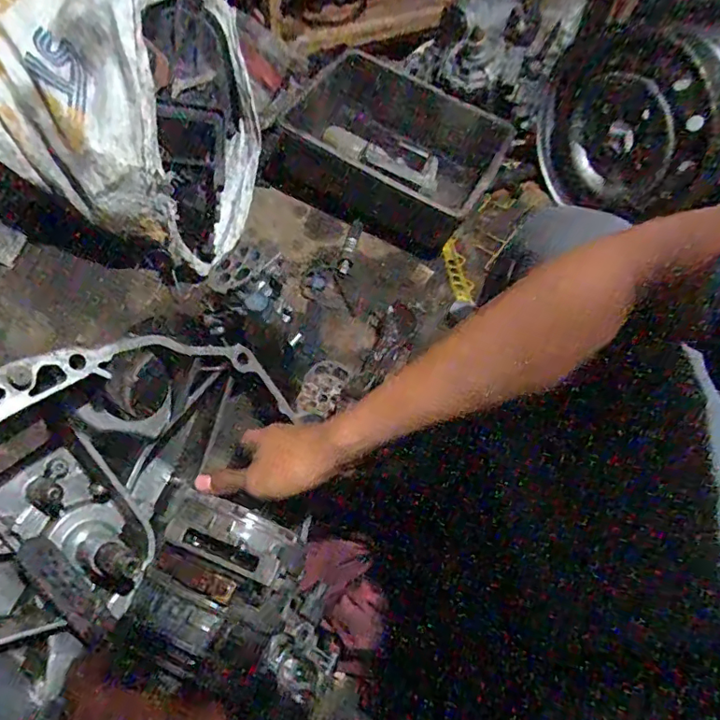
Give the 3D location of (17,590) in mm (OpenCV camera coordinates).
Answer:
(-314, 211, 449)

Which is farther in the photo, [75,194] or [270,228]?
[270,228]

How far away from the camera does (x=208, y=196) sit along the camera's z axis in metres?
0.840

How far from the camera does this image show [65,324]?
0.916 meters

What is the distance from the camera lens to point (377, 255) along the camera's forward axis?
3.353 ft

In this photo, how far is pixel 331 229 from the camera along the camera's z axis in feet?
3.454

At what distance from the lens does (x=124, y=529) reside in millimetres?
512

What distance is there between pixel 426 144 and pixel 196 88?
496 millimetres

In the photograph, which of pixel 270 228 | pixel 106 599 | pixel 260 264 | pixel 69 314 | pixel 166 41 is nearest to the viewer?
pixel 106 599

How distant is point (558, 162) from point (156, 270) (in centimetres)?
74.6

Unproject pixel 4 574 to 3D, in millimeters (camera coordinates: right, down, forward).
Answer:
(-324, 195, 446)

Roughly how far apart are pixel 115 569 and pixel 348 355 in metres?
0.561

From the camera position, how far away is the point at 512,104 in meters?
1.052

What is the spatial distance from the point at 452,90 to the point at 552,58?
7.29 inches

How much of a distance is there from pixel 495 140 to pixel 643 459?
2.945ft

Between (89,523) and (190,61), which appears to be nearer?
(89,523)

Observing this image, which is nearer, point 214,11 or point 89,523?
point 89,523

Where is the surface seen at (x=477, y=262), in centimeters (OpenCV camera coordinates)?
(22.5, -18.7, 105.9)

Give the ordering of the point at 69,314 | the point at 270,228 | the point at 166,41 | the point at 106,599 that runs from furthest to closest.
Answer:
the point at 270,228 → the point at 69,314 → the point at 166,41 → the point at 106,599

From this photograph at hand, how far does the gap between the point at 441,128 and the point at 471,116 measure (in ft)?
0.227

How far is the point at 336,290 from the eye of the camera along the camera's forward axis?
98.4cm

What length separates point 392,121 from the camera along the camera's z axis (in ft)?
3.720

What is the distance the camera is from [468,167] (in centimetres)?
114.0
